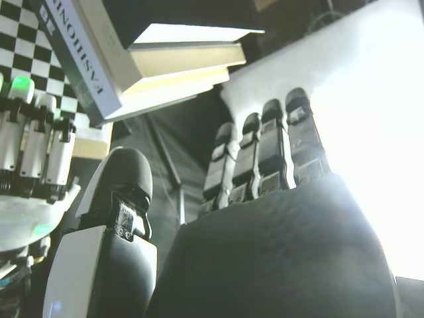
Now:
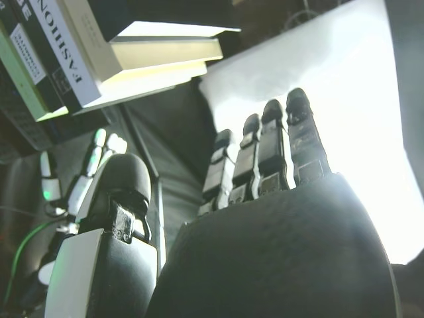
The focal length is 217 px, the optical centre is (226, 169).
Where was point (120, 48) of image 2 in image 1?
[139, 56]
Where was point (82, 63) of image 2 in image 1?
[103, 74]
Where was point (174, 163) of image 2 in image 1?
[197, 171]
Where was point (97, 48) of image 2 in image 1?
[117, 57]
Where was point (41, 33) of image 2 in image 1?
[64, 46]
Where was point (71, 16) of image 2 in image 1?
[92, 26]
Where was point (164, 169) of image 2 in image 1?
[186, 176]
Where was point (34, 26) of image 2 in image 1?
[58, 40]
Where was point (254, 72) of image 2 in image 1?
[277, 77]
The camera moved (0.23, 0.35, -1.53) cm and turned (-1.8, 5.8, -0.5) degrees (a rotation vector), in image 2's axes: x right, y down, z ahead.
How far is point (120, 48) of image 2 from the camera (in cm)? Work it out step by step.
In image 1: (139, 56)
Lens distortion: small
Corrected for the turn = (139, 56) rotated by (1.8, -5.8, 0.5) degrees = (112, 41)
Parallax in x = 112 - 120 = -8 px, too small to triangulate
Depth ≈ 17.3 cm
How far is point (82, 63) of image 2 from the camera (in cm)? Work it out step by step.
In image 1: (103, 74)
Lens distortion: small
Corrected for the turn = (103, 74) rotated by (1.8, -5.8, 0.5) degrees = (71, 58)
Parallax in x = 71 - 82 = -11 px
Pixels from centre = 71 - 226 = -155 px
Depth = (focal length · move right - pixels from centre · move ahead) / parallax = (217 · 0.23 - (-155) · (-1.53)) / (-11) = (49.91 - 237.15) / (-11) = -187.24 / (-11) = 17.0 cm
